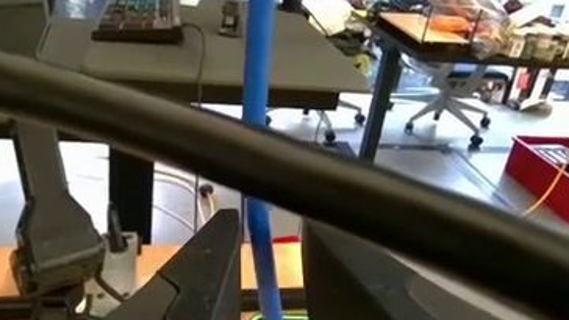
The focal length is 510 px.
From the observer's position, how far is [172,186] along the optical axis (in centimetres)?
219.8

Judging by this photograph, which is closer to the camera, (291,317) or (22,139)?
(22,139)

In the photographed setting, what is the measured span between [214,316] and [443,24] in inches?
85.97

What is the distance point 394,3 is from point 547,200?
3.952 ft

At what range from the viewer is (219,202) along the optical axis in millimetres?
2178

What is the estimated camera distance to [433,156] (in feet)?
9.65

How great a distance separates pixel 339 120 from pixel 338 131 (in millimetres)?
151

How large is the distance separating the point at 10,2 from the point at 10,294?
356 millimetres

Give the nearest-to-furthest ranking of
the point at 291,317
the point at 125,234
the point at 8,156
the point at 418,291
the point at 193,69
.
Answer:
the point at 418,291 < the point at 291,317 < the point at 125,234 < the point at 193,69 < the point at 8,156

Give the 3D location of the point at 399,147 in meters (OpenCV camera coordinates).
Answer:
(0.645, -0.074, 2.977)

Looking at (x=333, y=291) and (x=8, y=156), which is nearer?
(x=333, y=291)

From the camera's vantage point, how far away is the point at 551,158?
267.3 centimetres

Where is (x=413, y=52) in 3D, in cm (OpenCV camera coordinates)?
(48.0, -40.9, 195.8)

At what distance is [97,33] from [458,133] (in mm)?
2838

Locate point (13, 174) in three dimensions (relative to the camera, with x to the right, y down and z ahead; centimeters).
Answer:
(-119.4, 6.4, 209.5)

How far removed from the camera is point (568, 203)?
2.49 meters

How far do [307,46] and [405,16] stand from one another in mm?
1393

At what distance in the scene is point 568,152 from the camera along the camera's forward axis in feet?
9.13

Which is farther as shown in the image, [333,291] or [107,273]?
[107,273]

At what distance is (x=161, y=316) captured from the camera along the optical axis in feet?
0.20

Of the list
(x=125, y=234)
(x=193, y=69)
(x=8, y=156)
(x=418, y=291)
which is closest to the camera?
(x=418, y=291)

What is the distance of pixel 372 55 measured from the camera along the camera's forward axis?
115.49 inches

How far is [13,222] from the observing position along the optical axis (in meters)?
1.81
